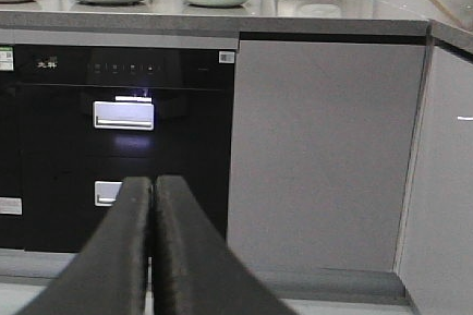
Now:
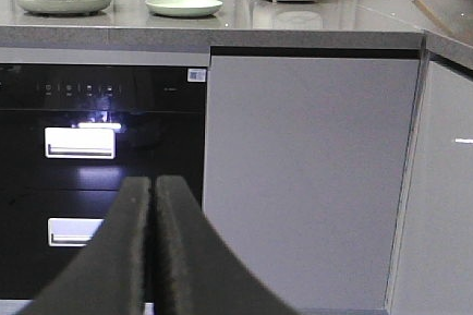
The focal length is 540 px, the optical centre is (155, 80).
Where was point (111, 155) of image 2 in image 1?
[151, 126]
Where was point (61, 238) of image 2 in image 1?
[106, 198]
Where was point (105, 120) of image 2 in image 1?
[145, 95]
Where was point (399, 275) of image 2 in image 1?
[406, 239]
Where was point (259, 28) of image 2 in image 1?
[282, 16]
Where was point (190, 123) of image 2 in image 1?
[220, 99]
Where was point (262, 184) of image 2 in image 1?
[283, 155]
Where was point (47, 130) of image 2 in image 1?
[95, 103]
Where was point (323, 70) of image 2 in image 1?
[338, 53]
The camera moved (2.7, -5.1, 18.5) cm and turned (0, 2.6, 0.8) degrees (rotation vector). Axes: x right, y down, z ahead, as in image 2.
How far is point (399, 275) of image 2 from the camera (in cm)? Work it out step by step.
Same point in image 1: (406, 239)
Lens distortion: small
With the camera's turn undone = (406, 239) rotated by (0, -2.6, -0.8) degrees = (379, 233)
Shift in y = 233 - 275 = -42 px
Pixels from centre = 233 - 80 = 153 px
Depth = (focal length · move down - pixels from centre · move ahead) / shift = (540 · (-5.1) - 153 · 18.5) / (-42) = (-2754 - 2830.5) / (-42) = -5584.5 / (-42) = 133.0 cm
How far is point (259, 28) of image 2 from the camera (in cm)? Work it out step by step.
Same point in image 1: (282, 16)
Lens distortion: small
With the camera's turn undone = (282, 16) rotated by (0, -2.6, -0.8) degrees = (256, 15)
Shift in y = 15 - 28 = -13 px
Pixels from centre = 15 - 80 = -65 px
Depth = (focal length · move down - pixels from centre · move ahead) / shift = (540 · (-5.1) - (-65) · 18.5) / (-13) = (-2754 - (-1202.5)) / (-13) = -1551.5 / (-13) = 119.3 cm
